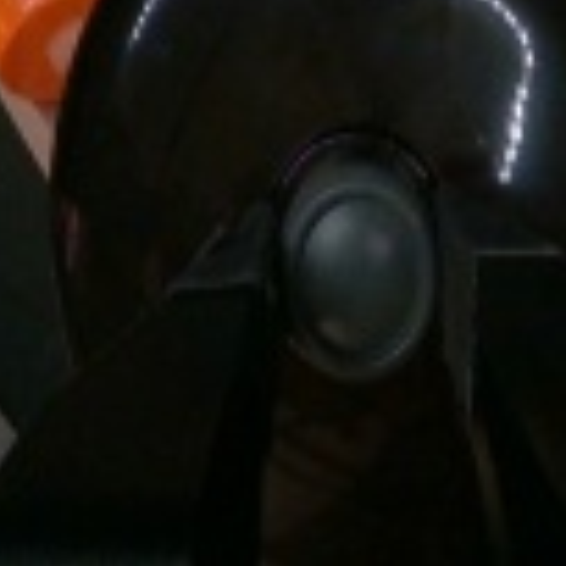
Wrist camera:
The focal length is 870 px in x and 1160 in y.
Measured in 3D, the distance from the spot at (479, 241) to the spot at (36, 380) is 0.166 m.
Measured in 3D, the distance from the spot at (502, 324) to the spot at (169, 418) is 0.040 m.
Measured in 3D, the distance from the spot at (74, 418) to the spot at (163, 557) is 0.019 m.
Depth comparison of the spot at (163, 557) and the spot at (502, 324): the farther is the spot at (502, 324).
